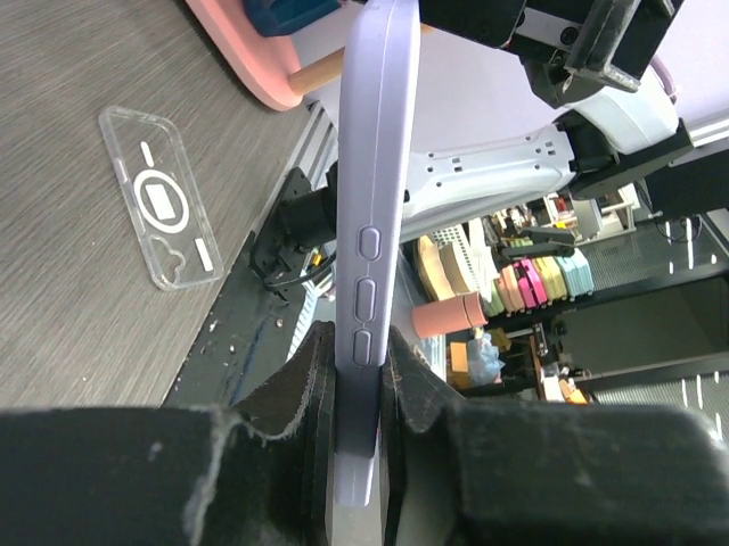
Along the camera's viewing axis, pixel (631, 265) is 478.0 cm out.
The vector from pixel (631, 265) to pixel (92, 68) has a length of 539.8 cm.
The camera is separated from pixel (332, 126) by 78.1 cm.
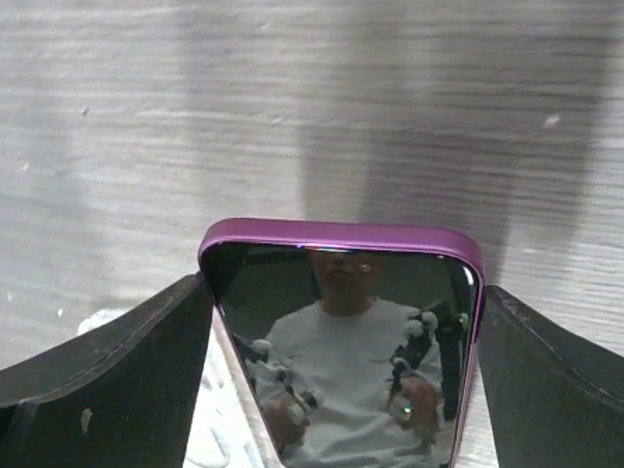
Along the camera's viewing axis, pixel (65, 273) is 27.1 cm out.
The vector from pixel (231, 121) to pixel (297, 375) has a length of 9.1 cm.
The camera is separated from pixel (297, 375) by 16.3 cm.
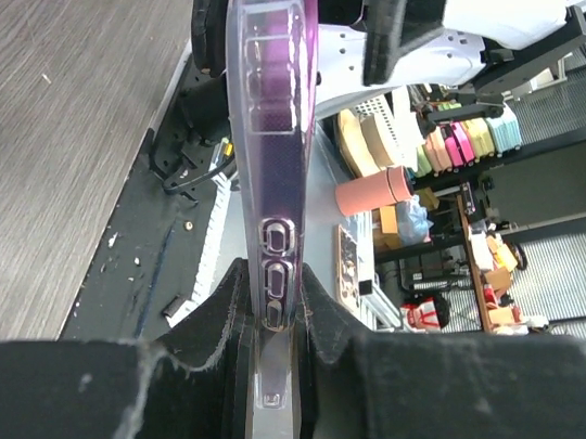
Along the camera's viewing axis, pixel (170, 40) is 48.6 cm out.
The vector from pixel (170, 40) to pixel (537, 359) has a length of 52.8 cm.
The camera is separated from pixel (537, 359) by 3.4 cm.
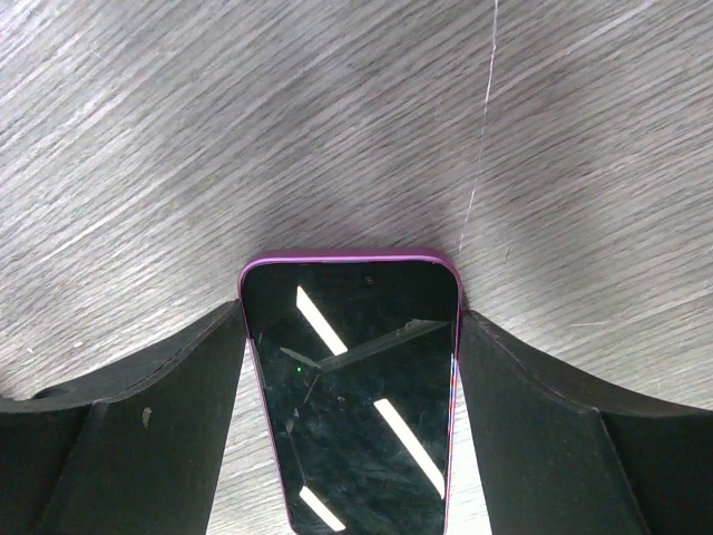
Along the camera's viewing axis, pixel (430, 211) is 13.5 cm out.
The vector from pixel (87, 346) to pixel (66, 44) has a length of 10.7 cm.
The camera is separated from pixel (632, 349) by 15.2 cm.
